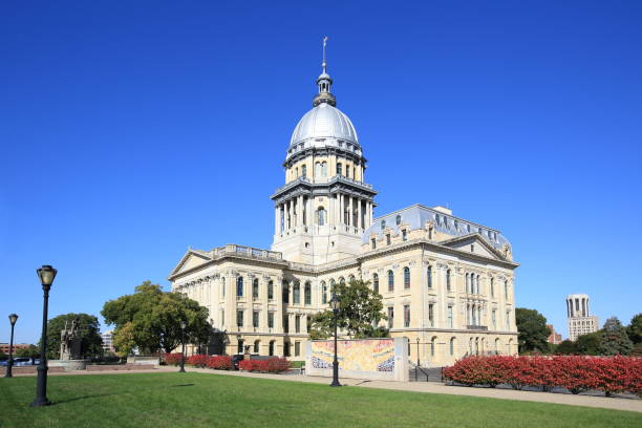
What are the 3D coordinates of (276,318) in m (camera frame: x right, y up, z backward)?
(-5.98, -13.99, -70.06)

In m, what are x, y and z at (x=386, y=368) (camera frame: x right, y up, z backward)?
(4.16, -9.81, -33.12)

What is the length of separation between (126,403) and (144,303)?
131ft

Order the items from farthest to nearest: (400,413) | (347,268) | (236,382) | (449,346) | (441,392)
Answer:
(347,268)
(449,346)
(236,382)
(441,392)
(400,413)

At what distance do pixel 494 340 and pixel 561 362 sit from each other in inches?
1688

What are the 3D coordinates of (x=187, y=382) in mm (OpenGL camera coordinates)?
(-7918, -9968, -30938)

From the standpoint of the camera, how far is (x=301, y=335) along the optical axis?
7338 cm

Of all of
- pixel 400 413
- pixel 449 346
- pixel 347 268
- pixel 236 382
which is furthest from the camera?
pixel 347 268

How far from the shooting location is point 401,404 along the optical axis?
20469 mm

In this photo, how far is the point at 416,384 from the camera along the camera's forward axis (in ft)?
101

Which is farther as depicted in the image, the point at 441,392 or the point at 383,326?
the point at 383,326

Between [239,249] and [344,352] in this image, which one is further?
[239,249]

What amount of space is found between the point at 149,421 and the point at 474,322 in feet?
181

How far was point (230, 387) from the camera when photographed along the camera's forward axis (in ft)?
90.2

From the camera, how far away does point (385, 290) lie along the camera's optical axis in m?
63.6

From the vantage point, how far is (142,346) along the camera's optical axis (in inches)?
2308

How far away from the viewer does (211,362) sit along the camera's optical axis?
50.4m

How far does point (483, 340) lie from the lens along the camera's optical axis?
65.6m

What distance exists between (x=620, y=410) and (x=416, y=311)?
39.4 metres

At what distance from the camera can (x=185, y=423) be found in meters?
16.0

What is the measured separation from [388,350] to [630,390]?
1344 centimetres

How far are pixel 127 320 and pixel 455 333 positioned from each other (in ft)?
128
